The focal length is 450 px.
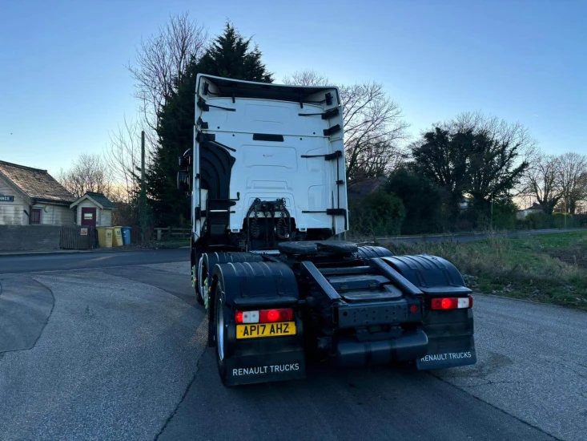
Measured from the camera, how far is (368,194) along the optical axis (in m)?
33.8

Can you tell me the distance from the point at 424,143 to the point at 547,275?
119ft

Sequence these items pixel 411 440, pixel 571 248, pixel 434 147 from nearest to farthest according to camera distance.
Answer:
pixel 411 440, pixel 571 248, pixel 434 147

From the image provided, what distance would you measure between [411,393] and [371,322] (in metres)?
1.00

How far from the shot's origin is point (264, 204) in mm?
7402

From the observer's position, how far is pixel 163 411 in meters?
3.85

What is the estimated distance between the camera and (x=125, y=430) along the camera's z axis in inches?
138

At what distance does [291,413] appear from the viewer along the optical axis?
381cm

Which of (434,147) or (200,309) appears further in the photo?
(434,147)

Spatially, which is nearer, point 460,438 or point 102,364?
point 460,438

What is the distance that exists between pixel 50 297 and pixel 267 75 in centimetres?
2163

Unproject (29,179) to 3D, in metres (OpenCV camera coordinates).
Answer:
(-19.23, -3.00, 32.66)

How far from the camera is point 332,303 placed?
12.3 ft

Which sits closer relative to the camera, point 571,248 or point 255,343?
point 255,343

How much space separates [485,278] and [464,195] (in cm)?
3485

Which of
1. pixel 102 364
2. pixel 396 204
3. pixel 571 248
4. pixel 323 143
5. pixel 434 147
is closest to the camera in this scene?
pixel 102 364

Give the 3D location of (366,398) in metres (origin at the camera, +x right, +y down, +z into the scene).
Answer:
(0.67, 1.63, 4.12)

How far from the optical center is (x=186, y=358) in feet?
17.6

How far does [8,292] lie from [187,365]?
774cm

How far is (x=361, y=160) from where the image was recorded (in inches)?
1481

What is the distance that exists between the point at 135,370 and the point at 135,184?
27814 millimetres

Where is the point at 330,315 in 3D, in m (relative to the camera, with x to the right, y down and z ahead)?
(0.31, 0.79, 3.75)

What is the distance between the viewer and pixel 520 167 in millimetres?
43094
